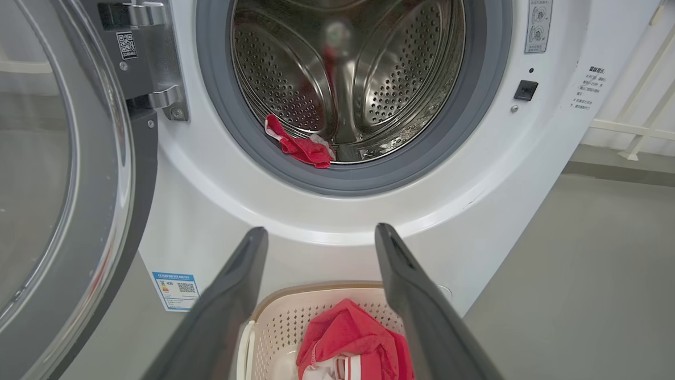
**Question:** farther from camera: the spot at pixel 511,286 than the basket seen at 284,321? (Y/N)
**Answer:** Y

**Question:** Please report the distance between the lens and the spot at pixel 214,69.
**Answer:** about 26.2 centimetres

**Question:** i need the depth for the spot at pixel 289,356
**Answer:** about 45.3 centimetres

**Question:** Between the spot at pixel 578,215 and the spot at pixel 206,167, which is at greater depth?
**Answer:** the spot at pixel 578,215

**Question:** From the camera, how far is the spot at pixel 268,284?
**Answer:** about 43.2 centimetres

